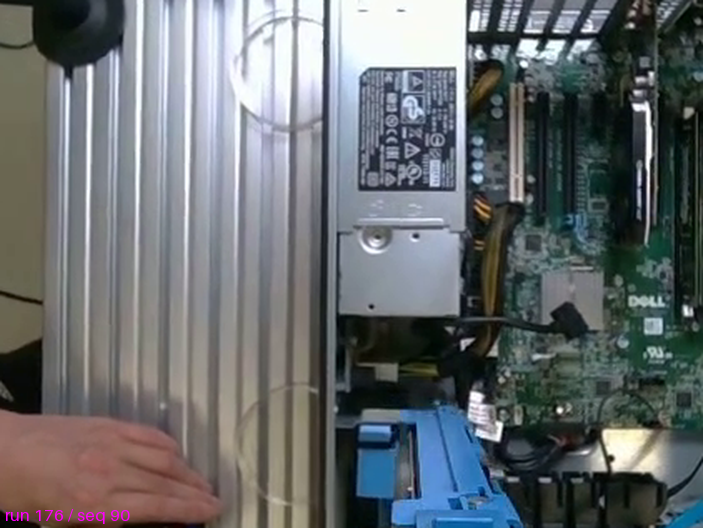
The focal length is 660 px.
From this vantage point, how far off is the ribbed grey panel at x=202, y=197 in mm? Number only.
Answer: 536
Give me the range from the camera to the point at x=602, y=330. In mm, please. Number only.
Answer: 467
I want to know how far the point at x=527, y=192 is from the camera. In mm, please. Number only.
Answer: 481
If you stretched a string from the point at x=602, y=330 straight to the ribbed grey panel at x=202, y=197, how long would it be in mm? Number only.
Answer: 326
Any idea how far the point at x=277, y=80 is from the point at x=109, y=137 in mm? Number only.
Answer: 144
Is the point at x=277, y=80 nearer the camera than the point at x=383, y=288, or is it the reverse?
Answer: point at x=383, y=288
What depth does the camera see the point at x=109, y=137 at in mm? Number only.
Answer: 549
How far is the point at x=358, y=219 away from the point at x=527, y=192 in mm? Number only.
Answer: 189
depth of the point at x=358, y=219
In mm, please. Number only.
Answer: 344
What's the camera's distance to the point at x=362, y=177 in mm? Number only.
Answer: 345
